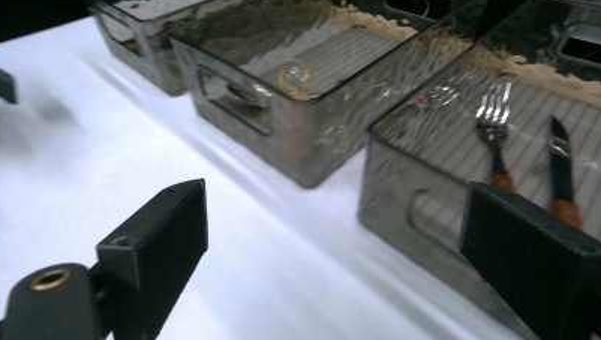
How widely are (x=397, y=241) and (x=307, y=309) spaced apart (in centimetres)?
6.6

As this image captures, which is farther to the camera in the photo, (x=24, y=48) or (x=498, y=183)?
(x=24, y=48)

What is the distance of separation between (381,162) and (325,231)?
0.227ft

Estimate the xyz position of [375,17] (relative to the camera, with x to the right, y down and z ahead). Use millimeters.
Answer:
(93, -189, 401)

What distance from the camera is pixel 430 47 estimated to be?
26.2cm

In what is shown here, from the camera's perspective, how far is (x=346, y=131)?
0.754ft

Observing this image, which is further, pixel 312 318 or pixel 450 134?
pixel 450 134

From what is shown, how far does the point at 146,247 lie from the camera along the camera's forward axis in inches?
2.52

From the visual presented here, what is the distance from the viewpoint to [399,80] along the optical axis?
0.829ft

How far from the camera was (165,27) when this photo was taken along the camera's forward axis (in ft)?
0.940

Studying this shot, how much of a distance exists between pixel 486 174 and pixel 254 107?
0.667 ft

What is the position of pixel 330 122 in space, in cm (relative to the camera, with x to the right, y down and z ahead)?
(1.9, -3.1, 20.8)

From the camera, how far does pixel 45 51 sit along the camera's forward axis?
41.5 centimetres

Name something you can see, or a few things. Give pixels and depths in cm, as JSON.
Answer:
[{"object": "knife", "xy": [559, 165], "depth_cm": 23.9}, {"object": "fork", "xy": [492, 117], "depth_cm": 28.4}]

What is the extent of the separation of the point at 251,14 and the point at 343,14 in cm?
15.3

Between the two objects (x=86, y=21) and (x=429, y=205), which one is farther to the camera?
(x=86, y=21)

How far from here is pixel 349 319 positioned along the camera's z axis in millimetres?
175

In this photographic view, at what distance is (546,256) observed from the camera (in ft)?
0.221
